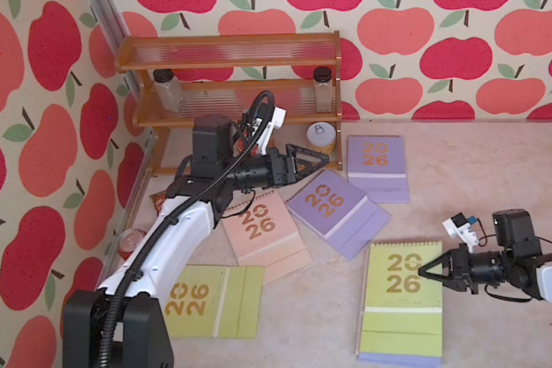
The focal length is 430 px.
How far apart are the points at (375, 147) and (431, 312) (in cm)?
49.4
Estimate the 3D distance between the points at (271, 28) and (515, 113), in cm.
72.0
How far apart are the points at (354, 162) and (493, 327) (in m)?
0.498
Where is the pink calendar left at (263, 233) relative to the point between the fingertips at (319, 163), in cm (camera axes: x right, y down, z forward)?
-13.9, 16.2, 21.2
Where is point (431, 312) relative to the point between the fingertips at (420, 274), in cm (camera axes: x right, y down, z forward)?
0.8, 5.3, -5.9
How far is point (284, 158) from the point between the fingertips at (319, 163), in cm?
9.8
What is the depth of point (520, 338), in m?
0.856
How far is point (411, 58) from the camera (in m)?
1.116
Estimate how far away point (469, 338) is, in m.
0.857
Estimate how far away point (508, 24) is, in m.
1.044
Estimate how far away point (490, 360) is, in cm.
83.3
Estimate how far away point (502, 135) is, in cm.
121.8
